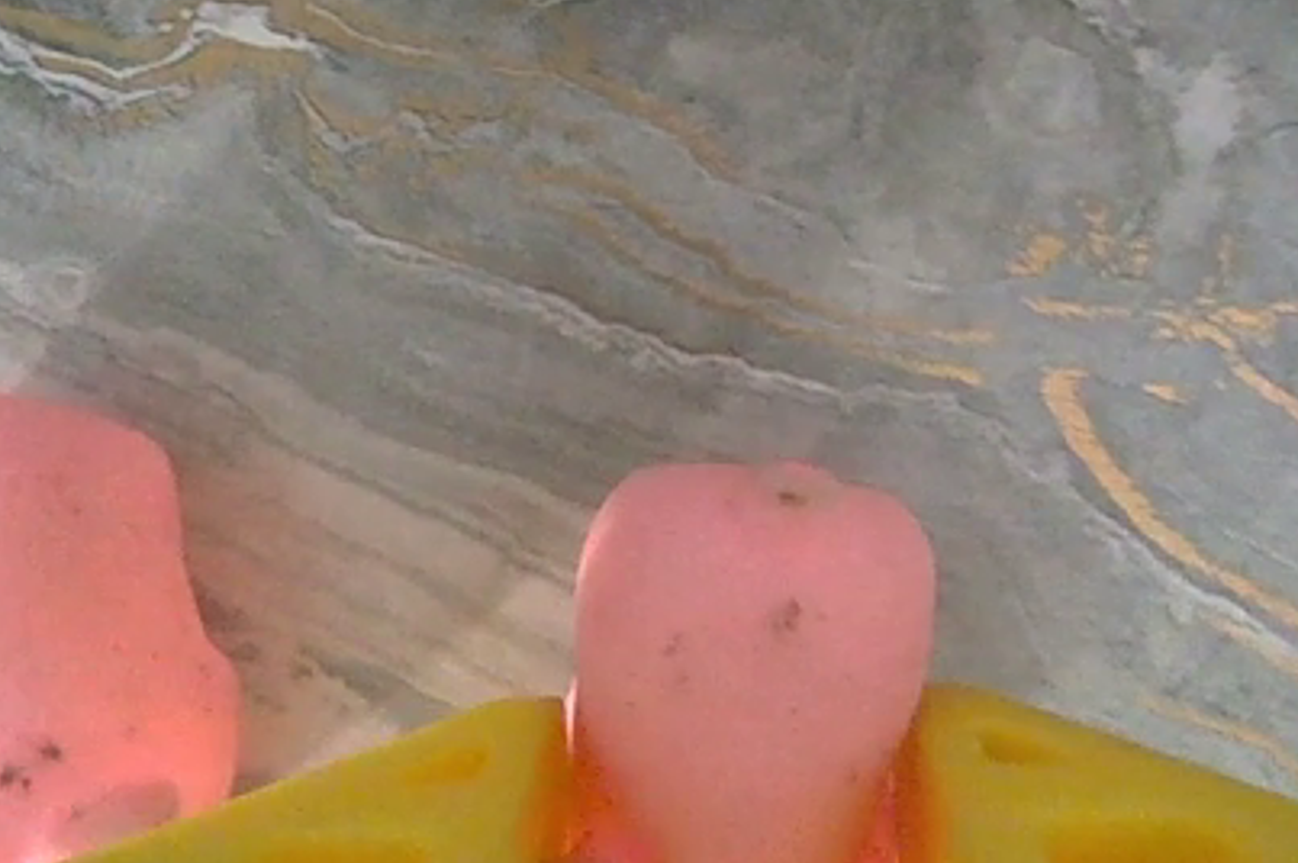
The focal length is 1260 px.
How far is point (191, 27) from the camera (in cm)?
11.0
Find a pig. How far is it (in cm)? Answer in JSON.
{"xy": [755, 632], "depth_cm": 7.9}
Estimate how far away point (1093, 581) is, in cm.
11.1
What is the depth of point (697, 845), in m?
0.08
